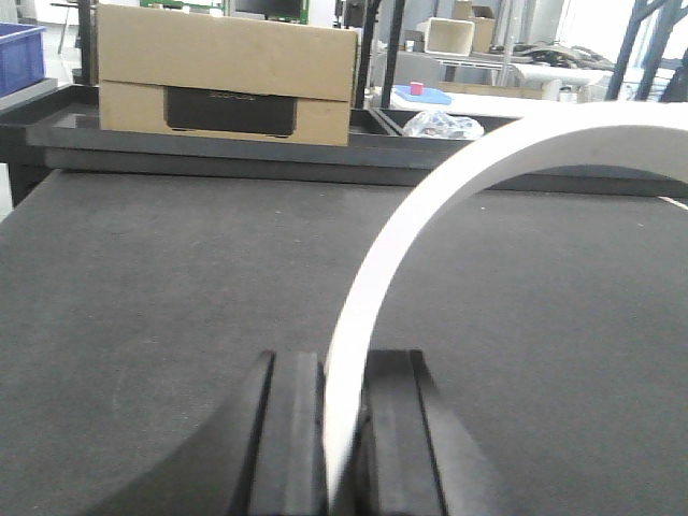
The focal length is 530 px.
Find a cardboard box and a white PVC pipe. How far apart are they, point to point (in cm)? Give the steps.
Cardboard box: at (180, 74), depth: about 95.7 cm
White PVC pipe: at (643, 137), depth: about 13.2 cm
Offset in the image plane: about 43.8 cm
Depth offset = 95.7 - 13.2 = 82.5 cm
Distance = sqrt(offset in the image plane^2 + depth offset^2) = sqrt(43.8^2 + 82.5^2) = 93.4 cm
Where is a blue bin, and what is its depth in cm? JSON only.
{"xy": [23, 69], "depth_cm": 157.0}
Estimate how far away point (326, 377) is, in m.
0.099
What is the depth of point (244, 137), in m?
1.015
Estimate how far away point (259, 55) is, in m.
0.968
